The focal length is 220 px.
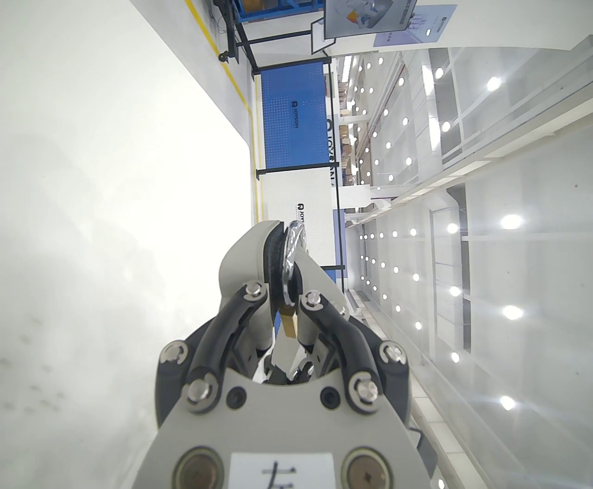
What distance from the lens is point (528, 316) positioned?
3239 millimetres

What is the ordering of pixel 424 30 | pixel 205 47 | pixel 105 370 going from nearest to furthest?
pixel 105 370
pixel 205 47
pixel 424 30

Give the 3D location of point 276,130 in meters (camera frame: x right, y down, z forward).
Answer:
(-0.180, -1.704, 3.256)

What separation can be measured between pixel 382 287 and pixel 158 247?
8278mm

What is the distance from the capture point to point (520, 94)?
3.112 meters

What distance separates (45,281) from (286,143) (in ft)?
11.310

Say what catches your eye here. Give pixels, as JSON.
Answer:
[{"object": "lock", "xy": [290, 323]}, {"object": "silver shackle", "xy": [292, 245]}]

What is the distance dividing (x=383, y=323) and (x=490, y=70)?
676.4 centimetres

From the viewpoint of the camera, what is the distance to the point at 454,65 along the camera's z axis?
13.902 feet

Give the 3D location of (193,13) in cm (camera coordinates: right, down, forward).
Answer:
(-75.4, -183.4, 160.7)

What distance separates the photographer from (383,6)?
1.829 m

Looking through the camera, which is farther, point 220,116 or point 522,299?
point 522,299

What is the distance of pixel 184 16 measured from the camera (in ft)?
4.916

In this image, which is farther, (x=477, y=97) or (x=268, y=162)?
(x=477, y=97)

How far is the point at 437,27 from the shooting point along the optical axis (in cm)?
248.0

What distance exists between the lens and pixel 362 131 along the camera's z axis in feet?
23.593

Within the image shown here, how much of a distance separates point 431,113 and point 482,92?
44.61 inches

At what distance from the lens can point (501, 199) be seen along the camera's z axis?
3628 millimetres
